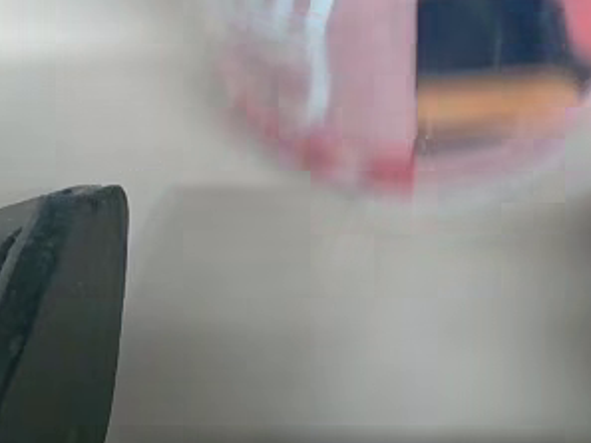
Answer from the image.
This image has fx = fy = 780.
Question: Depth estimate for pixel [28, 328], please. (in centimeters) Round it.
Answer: 7 cm

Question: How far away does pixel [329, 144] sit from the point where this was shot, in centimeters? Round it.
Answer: 10 cm

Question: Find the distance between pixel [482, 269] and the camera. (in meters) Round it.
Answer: 0.10 m

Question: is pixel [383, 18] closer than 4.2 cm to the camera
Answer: no

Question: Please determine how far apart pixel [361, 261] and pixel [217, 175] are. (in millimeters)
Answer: 24 mm

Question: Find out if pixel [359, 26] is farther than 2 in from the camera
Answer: yes

